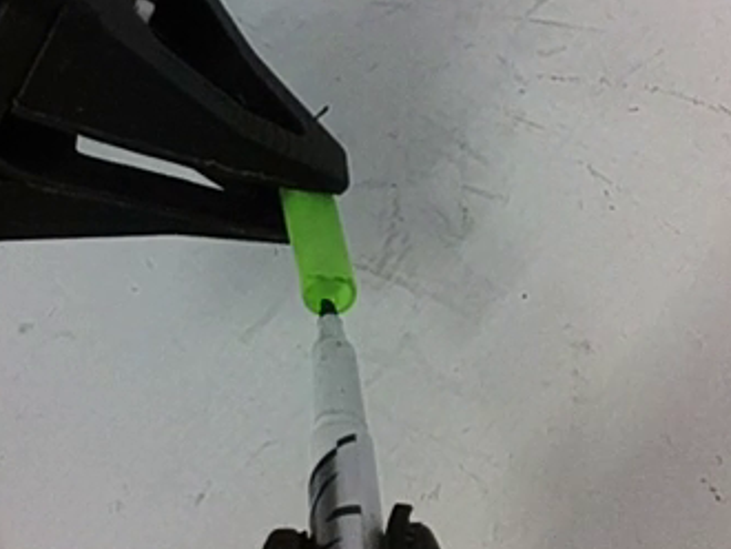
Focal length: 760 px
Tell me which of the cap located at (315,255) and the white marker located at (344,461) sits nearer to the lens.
The white marker
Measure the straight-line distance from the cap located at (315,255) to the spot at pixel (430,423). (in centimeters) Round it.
10 centimeters
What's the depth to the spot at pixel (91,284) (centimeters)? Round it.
31 centimeters
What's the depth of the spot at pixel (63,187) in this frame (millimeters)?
134 millimeters
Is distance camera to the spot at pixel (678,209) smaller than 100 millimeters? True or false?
False
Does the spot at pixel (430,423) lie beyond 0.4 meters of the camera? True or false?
False
